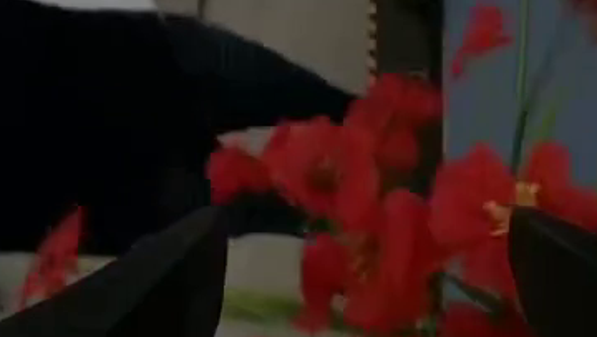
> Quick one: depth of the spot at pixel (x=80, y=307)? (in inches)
The spot at pixel (x=80, y=307) sits about 2.7 in away.
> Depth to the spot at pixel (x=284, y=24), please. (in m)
2.094 m, roughly.
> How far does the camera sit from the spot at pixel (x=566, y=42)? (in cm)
The spot at pixel (x=566, y=42) sits about 43.3 cm away.
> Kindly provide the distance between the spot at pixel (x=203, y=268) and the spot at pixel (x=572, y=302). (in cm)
About 6.0 cm, straight-line.
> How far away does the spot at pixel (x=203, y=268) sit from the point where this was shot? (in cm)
9.3 cm or so.
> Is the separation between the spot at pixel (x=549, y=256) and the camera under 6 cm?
no
